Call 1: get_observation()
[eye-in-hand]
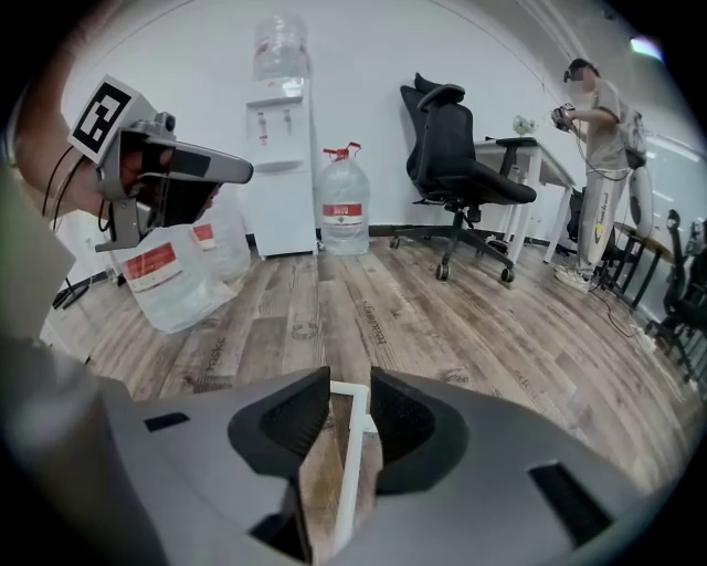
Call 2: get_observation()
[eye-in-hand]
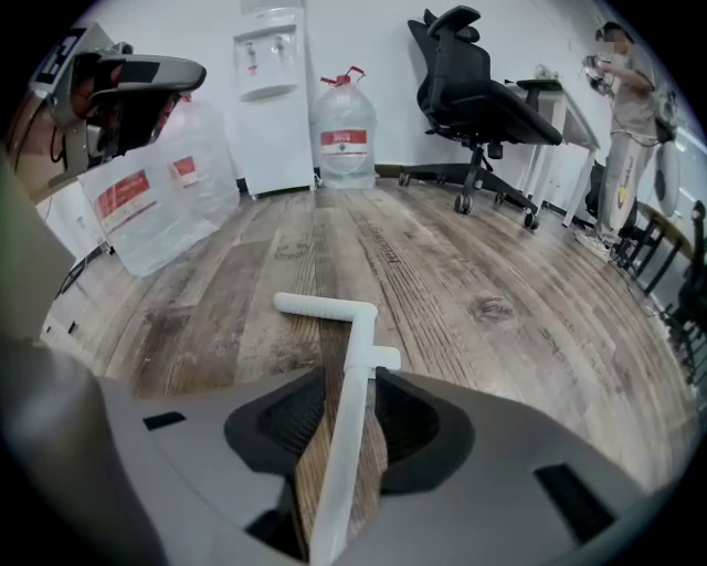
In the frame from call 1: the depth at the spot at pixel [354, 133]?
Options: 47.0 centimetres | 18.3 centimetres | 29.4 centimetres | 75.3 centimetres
75.3 centimetres
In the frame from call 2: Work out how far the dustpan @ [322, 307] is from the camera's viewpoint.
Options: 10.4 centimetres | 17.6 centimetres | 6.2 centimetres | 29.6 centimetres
17.6 centimetres
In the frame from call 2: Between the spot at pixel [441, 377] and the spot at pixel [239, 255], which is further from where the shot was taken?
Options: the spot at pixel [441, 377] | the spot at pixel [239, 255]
the spot at pixel [239, 255]
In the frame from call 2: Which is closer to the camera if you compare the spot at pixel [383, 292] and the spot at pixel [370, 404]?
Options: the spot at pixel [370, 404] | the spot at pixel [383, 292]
the spot at pixel [370, 404]
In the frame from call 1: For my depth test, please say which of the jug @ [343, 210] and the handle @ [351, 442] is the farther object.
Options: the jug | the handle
the jug
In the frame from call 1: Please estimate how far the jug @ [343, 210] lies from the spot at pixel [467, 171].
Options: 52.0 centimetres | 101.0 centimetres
52.0 centimetres
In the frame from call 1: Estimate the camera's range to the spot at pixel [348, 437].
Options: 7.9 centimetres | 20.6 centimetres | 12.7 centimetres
20.6 centimetres
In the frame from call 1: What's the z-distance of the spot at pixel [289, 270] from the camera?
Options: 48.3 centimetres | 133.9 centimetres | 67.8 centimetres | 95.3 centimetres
67.8 centimetres
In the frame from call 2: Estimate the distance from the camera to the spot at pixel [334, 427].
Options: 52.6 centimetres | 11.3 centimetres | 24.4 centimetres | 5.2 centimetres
11.3 centimetres
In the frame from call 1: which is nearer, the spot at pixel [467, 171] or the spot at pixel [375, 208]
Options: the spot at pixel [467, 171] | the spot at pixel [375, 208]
the spot at pixel [467, 171]
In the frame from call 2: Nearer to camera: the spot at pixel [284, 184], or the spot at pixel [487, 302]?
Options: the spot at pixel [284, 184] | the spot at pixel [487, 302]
the spot at pixel [487, 302]
